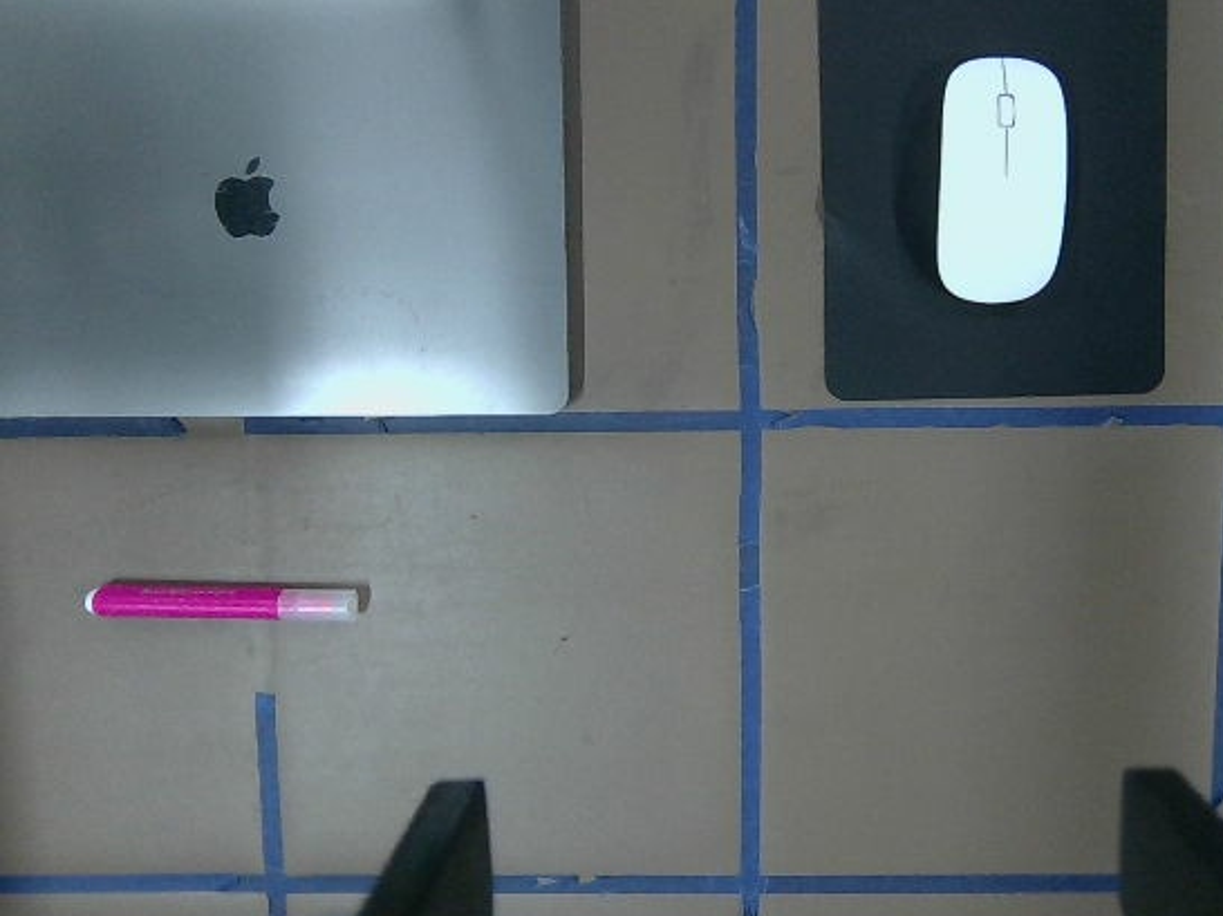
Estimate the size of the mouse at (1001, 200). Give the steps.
Actual size ≈ 11.3 cm
Opposite edges: (998, 304), (1007, 57)
Size in pixels = √((1007 - 998)² + (304 - 57)²) = 247 px
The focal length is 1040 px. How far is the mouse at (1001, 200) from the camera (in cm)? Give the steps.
Depth = focal length × actual size / size in pixels = 1040 × 11.3 / 247 = 47.6 cm
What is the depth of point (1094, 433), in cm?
51.2
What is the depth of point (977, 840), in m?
0.533
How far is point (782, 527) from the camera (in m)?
0.519
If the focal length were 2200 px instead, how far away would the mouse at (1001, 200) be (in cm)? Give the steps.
Depth = focal length × actual size / size in pixels = 2200 × 11.3 / 247 = 100.6 cm
